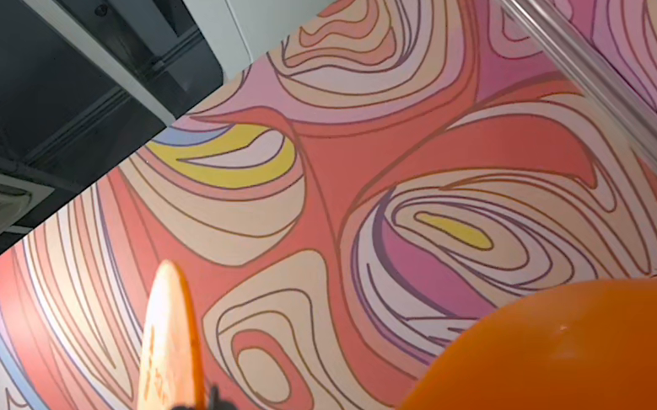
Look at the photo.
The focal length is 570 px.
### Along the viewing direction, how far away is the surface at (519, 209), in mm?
848 millimetres.

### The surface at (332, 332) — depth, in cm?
83.6 centimetres.

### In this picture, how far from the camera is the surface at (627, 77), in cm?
82.3 centimetres.

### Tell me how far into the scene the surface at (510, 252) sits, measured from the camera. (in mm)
843 millimetres.

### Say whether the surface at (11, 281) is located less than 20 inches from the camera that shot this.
Nope.

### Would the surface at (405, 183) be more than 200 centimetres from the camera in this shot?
Nope.

